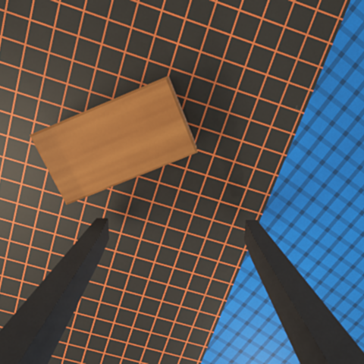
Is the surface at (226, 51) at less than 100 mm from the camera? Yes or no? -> no
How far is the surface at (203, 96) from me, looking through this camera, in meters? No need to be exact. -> about 0.16 m
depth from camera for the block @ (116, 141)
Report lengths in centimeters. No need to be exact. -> about 13 cm
